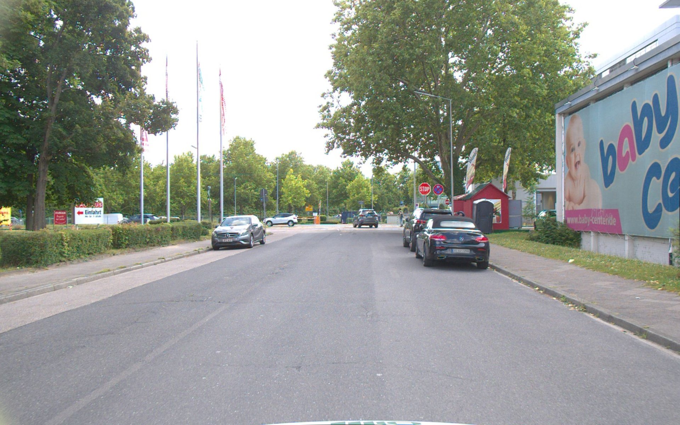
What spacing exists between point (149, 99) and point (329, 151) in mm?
19018

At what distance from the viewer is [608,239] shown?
88.7 ft

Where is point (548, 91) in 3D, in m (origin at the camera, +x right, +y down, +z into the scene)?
(12.91, -7.16, 36.44)

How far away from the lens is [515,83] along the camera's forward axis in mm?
38383

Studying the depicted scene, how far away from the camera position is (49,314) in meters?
9.27

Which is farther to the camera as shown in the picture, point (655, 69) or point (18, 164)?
point (18, 164)

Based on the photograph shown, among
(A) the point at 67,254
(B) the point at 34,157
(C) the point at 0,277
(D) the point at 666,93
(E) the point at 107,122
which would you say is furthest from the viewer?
(B) the point at 34,157

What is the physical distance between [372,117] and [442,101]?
5.14 m

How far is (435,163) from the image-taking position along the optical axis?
160 ft

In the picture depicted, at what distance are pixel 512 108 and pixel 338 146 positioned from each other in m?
15.5

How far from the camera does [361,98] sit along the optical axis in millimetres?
41548

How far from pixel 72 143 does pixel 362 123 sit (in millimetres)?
20607

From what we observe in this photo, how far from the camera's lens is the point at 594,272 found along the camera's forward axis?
13.7 meters

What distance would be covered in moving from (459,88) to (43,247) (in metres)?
35.4

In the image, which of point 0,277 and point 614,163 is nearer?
point 0,277

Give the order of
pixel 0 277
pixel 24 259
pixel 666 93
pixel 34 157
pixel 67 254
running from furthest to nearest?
1. pixel 34 157
2. pixel 666 93
3. pixel 67 254
4. pixel 24 259
5. pixel 0 277

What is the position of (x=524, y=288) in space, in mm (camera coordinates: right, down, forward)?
(3742, 1592, 11958)

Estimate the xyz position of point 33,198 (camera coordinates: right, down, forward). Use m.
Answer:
(-21.56, -0.71, 39.53)

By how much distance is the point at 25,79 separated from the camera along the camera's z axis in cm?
3696

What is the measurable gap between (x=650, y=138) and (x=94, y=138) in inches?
1064

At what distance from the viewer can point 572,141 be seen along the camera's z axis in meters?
30.8

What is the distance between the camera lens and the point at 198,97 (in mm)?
37129

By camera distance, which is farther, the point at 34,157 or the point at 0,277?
the point at 34,157
